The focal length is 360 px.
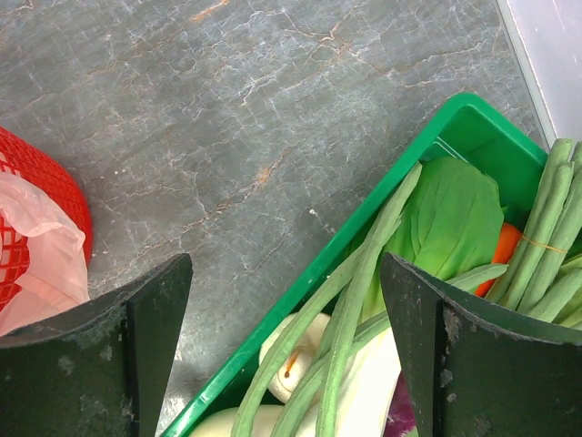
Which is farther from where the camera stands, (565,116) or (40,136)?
(565,116)

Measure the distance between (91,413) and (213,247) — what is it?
0.815ft

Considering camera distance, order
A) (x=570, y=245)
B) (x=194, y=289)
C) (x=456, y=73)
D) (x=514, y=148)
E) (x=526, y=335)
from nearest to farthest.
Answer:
(x=526, y=335)
(x=570, y=245)
(x=514, y=148)
(x=194, y=289)
(x=456, y=73)

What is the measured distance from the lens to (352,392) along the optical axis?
0.717 ft

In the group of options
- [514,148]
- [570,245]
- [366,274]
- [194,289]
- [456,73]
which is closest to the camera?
[366,274]

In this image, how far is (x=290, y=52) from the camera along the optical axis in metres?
0.338

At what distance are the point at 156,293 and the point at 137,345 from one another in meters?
0.019

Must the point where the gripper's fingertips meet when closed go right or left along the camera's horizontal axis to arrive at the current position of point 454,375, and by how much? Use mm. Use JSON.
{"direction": "right", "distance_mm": 43}

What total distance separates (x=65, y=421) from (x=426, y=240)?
0.226m

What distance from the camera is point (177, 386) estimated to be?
12.26 inches

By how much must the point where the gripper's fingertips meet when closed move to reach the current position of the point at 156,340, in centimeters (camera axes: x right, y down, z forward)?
(-4.0, 2.0, -3.8)

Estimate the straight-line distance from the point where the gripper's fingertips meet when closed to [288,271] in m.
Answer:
0.175

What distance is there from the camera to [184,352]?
31.4 centimetres

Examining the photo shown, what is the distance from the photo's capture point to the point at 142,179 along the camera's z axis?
325mm

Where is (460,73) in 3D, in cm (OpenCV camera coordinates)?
(16.5, -14.0, 34.0)

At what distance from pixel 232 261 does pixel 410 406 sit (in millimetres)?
185

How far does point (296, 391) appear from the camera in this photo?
214 mm

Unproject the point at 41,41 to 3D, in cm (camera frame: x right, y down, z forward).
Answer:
(-23.5, -16.8, 33.3)

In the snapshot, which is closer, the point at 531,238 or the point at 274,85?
the point at 531,238

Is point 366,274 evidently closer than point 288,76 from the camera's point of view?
Yes

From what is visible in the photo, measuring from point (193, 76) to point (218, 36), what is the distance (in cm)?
4.6

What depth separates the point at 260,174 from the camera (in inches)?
12.91

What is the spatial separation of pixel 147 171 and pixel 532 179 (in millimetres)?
329

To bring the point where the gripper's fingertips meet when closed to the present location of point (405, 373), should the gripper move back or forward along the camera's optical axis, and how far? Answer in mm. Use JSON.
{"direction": "back", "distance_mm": 28}

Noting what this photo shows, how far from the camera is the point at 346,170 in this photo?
0.330 m

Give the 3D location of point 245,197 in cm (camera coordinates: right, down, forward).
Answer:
(-4.0, -2.0, 32.6)

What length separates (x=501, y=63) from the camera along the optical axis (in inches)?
13.45
